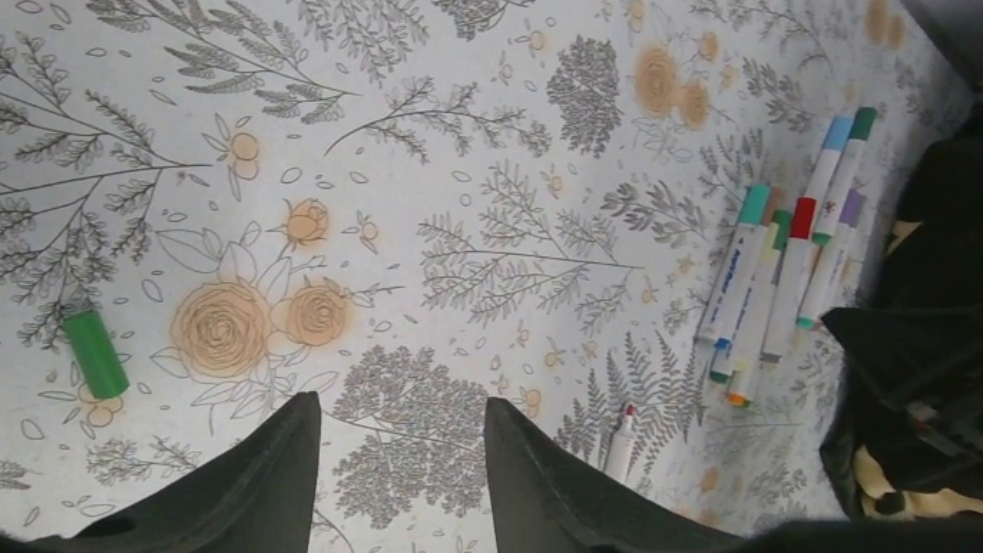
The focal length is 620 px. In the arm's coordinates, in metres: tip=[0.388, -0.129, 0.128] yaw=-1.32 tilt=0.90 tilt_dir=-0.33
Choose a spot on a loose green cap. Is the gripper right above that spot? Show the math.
Loose green cap: at (95, 353)
Going straight down, the gripper lands at: (237, 337)
Gap right in the picture: about -0.053 m
Gap up in the picture: about 0.000 m
Picture right, in the arm's axes = (cos(yaw), sin(yaw)) = (cos(-1.32), sin(-1.32)) = (0.248, -0.969)
Picture up, in the arm's axes = (-sin(yaw), cos(yaw)) = (0.969, 0.248)
Move = gap right * picture right + gap up * picture up = -0.053 * (0.248, -0.969) + 0.000 * (0.969, 0.248) = (-0.013, 0.051) m
Goal = tip + move = (0.388, -0.129) + (-0.013, 0.051) = (0.375, -0.078) m
Distance to move = sqrt((-0.013)^2 + 0.051^2) = 0.053 m
Lined up (within 0.02 m)? 0.053 >= 0.02, so no
